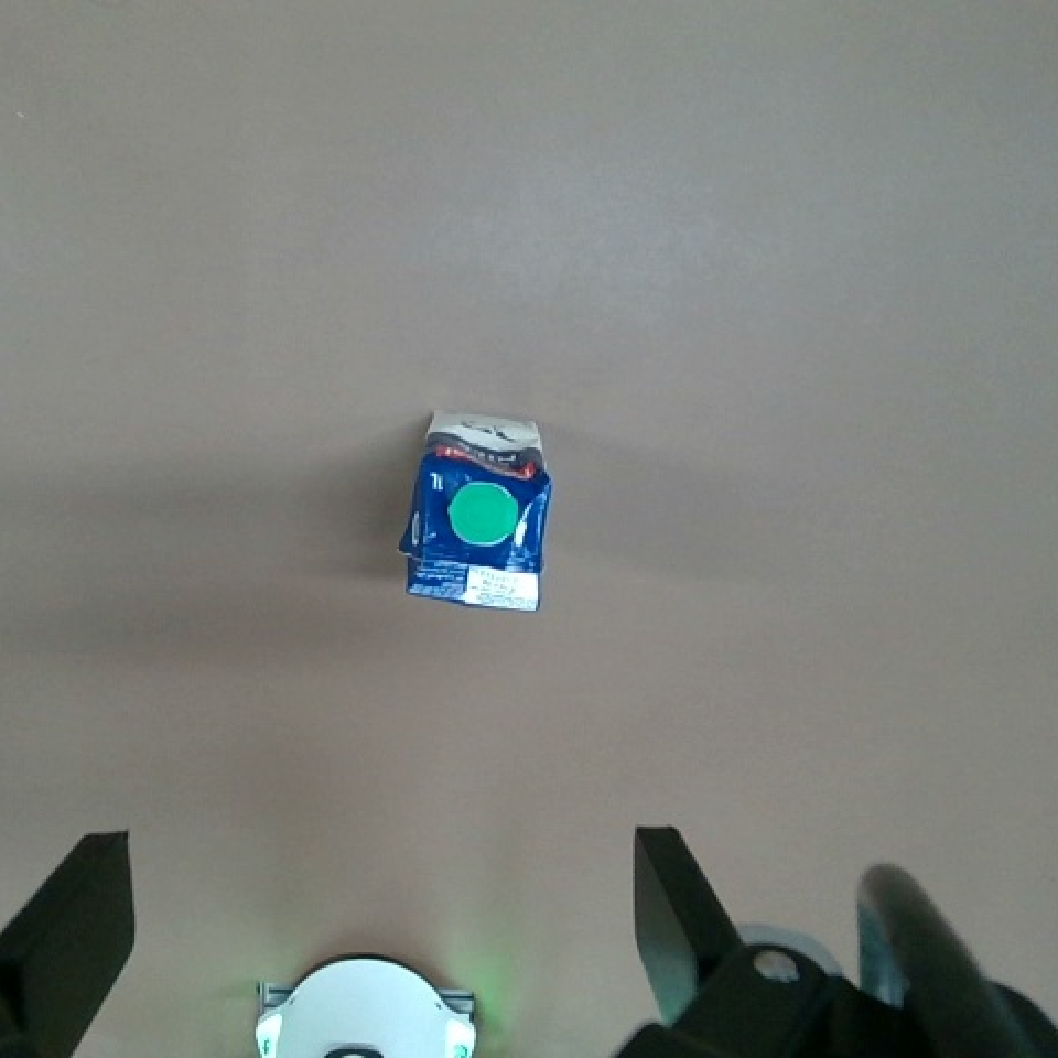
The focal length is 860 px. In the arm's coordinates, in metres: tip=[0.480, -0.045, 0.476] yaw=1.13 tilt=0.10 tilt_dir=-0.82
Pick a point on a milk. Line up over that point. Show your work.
Milk: at (477, 519)
Spot straight below the gripper: (434, 533)
Gap right in the picture ≈ 0.021 m
Gap up in the picture ≈ 0.009 m
Picture right, in the arm's axes = (cos(yaw), sin(yaw)) = (cos(1.13), sin(1.13)) = (0.427, 0.904)
Picture up, in the arm's axes = (-sin(yaw), cos(yaw)) = (-0.904, 0.427)
Move = gap right × picture right + gap up × picture up = 0.021 × (0.427, 0.904) + 0.009 × (-0.904, 0.427) = (0.001, 0.023) m
Target = tip + move = (0.480, -0.045) + (0.001, 0.023) = (0.481, -0.022) m
Length of the move = √(0.001² + 0.023²) = 0.023 m
Lined up to begin with (within 0.02 m)? 0.023 ≥ 0.02, so no
